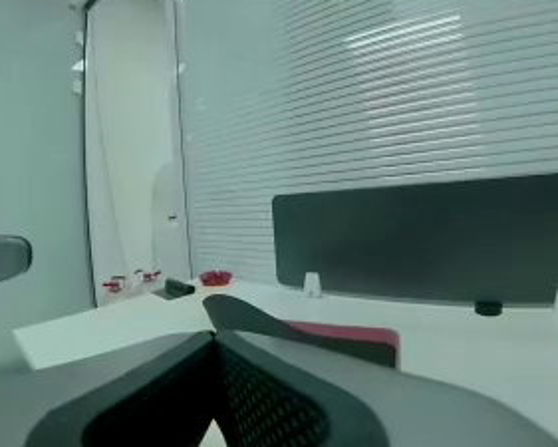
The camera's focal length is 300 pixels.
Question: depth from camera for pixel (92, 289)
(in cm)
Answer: roughly 155.8cm

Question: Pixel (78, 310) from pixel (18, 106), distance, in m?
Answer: roughly 1.220m

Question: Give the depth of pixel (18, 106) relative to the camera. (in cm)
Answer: roughly 113.3cm

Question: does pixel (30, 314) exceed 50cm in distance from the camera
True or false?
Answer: true

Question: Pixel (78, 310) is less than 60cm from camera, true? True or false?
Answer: false

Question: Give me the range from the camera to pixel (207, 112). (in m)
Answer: roughly 0.919m

